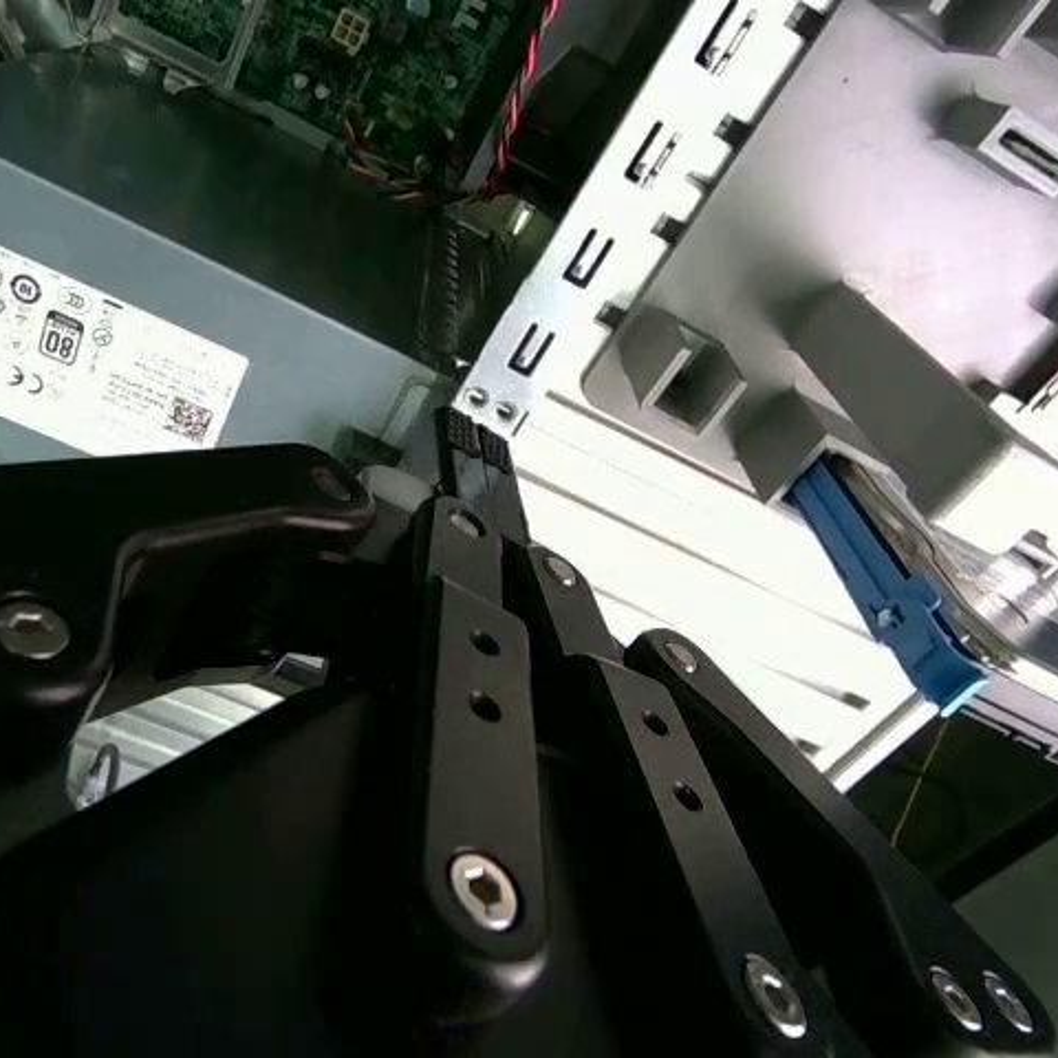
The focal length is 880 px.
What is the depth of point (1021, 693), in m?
0.254
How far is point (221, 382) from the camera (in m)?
0.209
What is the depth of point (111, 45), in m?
0.275
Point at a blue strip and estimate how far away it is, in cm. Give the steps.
Pixel: (900, 605)
Endpoints: (859, 608), (907, 569)
Apparent size = √((907 - 859)² + (608 - 569)²) = 62 px
Real size ≈ 1.9 cm
Distance = focal length · real size / apparent size = 880 · 1.9 / 62 = 27.0 cm
